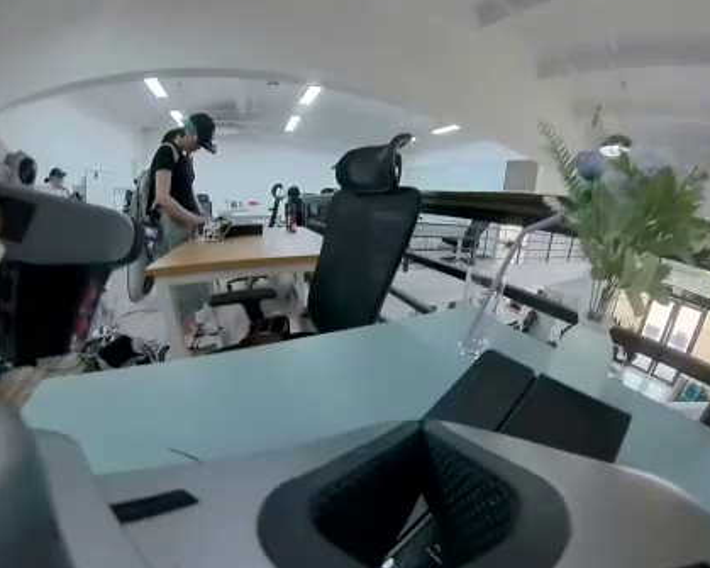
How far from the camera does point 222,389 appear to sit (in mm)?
303

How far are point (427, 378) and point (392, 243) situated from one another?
15.50 inches

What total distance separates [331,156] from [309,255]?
482.9 centimetres

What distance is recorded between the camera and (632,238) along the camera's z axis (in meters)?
0.146

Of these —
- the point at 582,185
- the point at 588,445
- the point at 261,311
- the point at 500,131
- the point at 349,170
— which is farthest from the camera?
the point at 500,131

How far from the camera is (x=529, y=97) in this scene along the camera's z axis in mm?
2797

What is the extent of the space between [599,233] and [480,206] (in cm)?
41.6

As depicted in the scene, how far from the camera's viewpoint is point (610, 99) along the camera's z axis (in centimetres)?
208.0

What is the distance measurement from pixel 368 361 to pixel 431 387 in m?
0.099

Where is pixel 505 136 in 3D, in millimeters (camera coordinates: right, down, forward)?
(2114, -2278, 3075)

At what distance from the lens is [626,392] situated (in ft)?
0.683

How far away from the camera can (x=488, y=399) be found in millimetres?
149

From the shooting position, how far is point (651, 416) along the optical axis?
158mm

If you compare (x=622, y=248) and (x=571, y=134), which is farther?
(x=571, y=134)

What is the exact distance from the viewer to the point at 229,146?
479.3 cm

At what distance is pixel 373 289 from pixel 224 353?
394 mm

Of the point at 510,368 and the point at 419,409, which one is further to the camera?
the point at 419,409

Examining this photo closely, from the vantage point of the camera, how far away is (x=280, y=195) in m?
2.933

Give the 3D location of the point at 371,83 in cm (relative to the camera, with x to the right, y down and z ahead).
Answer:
(6.6, -221.0, 247.5)

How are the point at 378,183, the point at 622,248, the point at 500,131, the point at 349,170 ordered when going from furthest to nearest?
the point at 500,131, the point at 349,170, the point at 378,183, the point at 622,248

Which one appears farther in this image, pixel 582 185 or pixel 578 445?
pixel 582 185

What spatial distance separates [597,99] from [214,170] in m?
6.804

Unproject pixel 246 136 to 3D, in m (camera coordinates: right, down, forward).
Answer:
(-2.273, -2.881, 4.817)
